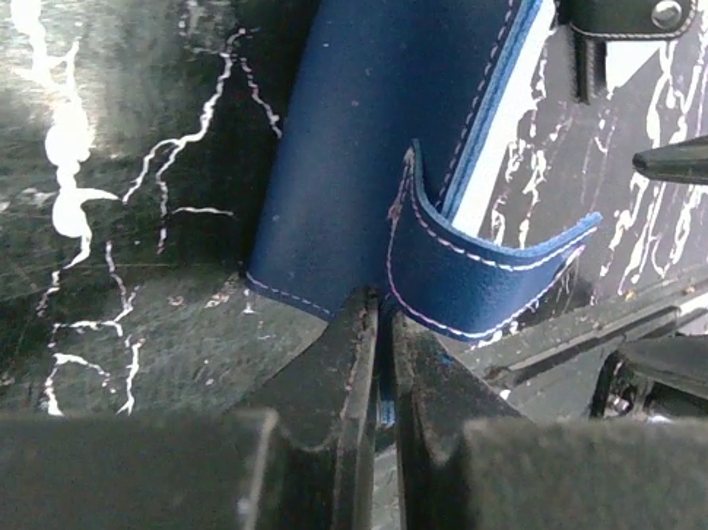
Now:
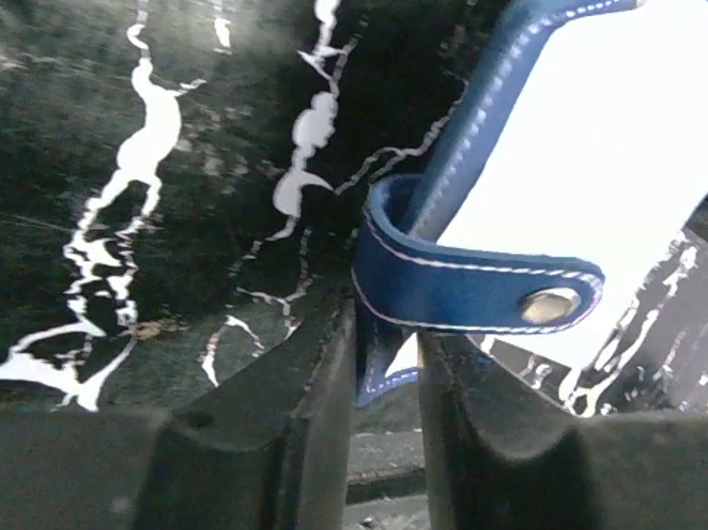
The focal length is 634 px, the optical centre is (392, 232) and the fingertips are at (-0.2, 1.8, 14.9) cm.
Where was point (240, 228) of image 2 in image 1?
[29, 264]
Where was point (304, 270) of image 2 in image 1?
[122, 287]
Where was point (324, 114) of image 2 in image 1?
[75, 126]
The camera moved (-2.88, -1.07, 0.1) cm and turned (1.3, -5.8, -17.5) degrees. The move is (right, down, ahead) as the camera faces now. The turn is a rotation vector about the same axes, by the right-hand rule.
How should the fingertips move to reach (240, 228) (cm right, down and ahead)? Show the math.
In image 1: (29, 264)
Lens distortion: small
With the camera's turn undone = (29, 264) rotated by (-1.3, 5.8, 17.5) degrees = (114, 181)
Shift in x = 114 − 240 = -126 px
Pixels from centre = 114 − 392 = -278 px
Depth = (focal length × move right − pixels from centre × move ahead) ÷ shift = (634 × (-2.88) − (-278) × 0.1) ÷ (-126) = (-1825.92 − (-27.8)) ÷ (-126) = -1798.12 ÷ (-126) = 14.3 cm
Right of the camera = (x − centre x) × depth ÷ focal length = (240 − 392) × 14.3 ÷ 634 = -3.4 cm
Down from the camera = (y − centre y) × depth ÷ focal length = (228 − 232) × 14.3 ÷ 634 = -0.1 cm
From the fingertips = (right, down, depth) − fingertips = (-3.4, -0.1, 14.3) − (-0.2, 1.8, 14.9) = (-3.2, -1.9, -0.6) cm
If I closed now, would that point be between the fingertips? maybe
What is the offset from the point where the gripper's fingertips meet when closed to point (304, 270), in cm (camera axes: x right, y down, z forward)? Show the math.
In image 1: (122, 287)
Lens distortion: small
With the camera's turn undone = (122, 287) rotated by (-1.3, 5.8, 17.5) degrees = (188, 228)
Shift in x = 188 − 304 = -116 px
Pixels from centre = 188 − 392 = -204 px
Depth = (focal length × move right − pixels from centre × move ahead) ÷ shift = (634 × (-2.88) − (-204) × 0.1) ÷ (-116) = (-1825.92 − (-20.4)) ÷ (-116) = -1805.52 ÷ (-116) = 15.6 cm
Right of the camera = (x − centre x) × depth ÷ focal length = (304 − 392) × 15.6 ÷ 634 = -2.2 cm
Down from the camera = (y − centre y) × depth ÷ focal length = (270 − 232) × 15.6 ÷ 634 = 0.9 cm
From the fingertips = (right, down, depth) − fingertips = (-2.2, 0.9, 15.6) − (-0.2, 1.8, 14.9) = (-2.0, -0.9, 0.7) cm
If I closed now, would that point be between the fingertips? maybe
